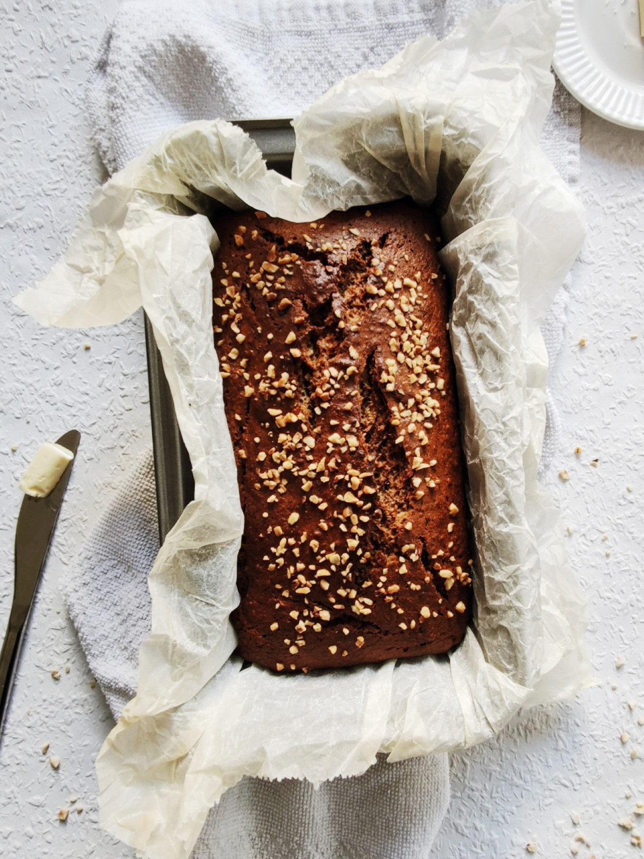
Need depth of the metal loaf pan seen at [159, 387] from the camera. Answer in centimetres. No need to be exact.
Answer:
51 cm
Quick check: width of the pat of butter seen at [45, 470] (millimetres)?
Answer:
17 mm
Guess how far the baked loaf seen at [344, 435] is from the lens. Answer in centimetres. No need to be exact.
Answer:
49 cm
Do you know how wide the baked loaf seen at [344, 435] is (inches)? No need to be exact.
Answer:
4 in
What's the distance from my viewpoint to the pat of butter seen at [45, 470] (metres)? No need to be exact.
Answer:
0.56 m
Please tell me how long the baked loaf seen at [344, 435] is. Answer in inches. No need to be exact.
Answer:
8 in
